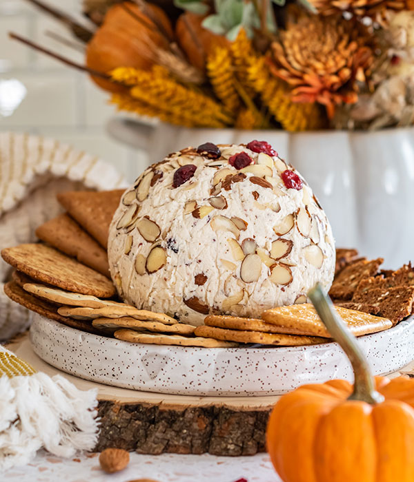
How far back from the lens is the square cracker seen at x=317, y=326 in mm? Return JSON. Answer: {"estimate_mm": 426}
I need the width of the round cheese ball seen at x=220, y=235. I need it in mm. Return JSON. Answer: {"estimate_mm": 108}
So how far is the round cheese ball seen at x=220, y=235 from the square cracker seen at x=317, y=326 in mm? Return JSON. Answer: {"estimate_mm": 69}
